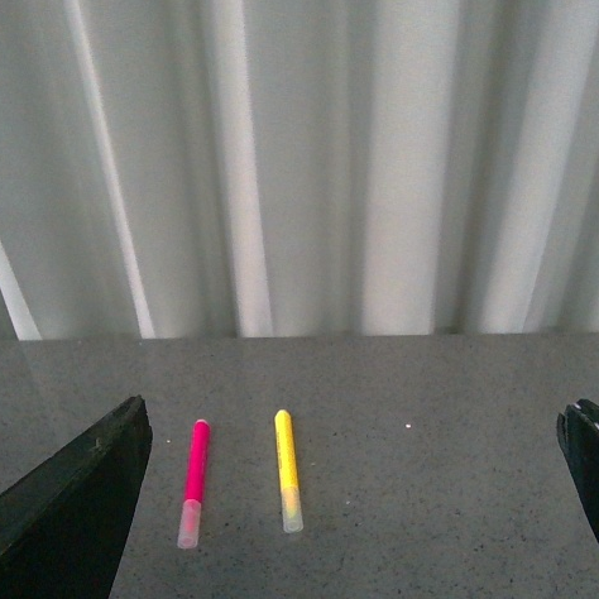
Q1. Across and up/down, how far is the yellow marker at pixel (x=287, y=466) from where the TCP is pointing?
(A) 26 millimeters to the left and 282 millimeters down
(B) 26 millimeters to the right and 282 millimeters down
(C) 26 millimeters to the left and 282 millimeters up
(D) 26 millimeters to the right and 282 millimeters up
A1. A

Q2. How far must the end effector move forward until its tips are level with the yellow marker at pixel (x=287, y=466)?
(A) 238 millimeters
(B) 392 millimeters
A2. A

